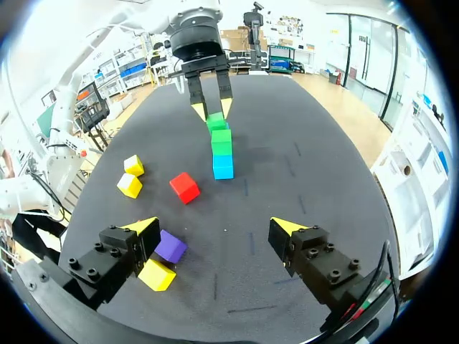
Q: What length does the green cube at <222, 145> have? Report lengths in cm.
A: approx. 4.0 centimetres
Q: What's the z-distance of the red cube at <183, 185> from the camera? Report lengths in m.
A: approx. 0.210 metres
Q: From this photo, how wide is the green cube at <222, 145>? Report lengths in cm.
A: approx. 2.8 centimetres
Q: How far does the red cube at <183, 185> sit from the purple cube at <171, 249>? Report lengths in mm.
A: approx. 91 millimetres
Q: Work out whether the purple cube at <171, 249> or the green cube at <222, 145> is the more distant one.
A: the green cube
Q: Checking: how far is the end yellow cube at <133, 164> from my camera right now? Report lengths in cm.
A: approx. 25.1 centimetres
